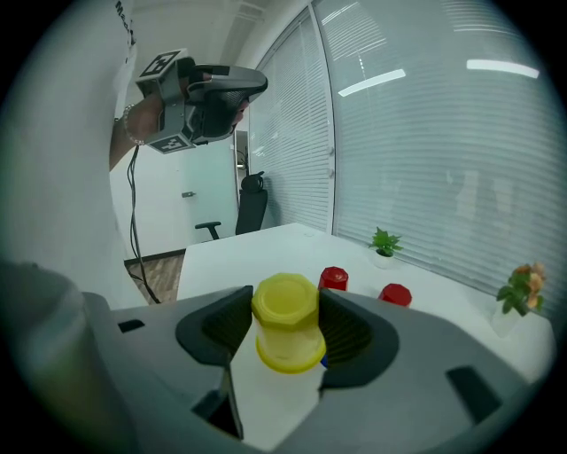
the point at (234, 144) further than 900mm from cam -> Yes
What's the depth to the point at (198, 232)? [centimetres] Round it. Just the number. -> 198
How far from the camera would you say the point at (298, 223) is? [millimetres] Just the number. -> 838
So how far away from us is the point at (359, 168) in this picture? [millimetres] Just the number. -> 449
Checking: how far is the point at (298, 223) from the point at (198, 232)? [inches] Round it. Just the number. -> 74
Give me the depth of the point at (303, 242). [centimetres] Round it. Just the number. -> 53
